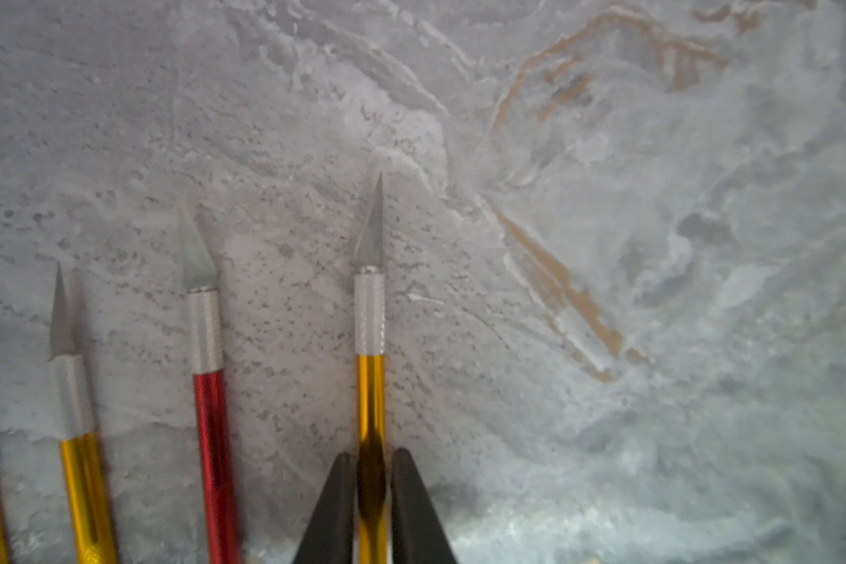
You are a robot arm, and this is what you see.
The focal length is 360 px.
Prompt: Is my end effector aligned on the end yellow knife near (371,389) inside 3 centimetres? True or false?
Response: true

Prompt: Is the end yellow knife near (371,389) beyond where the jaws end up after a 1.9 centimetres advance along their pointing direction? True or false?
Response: false

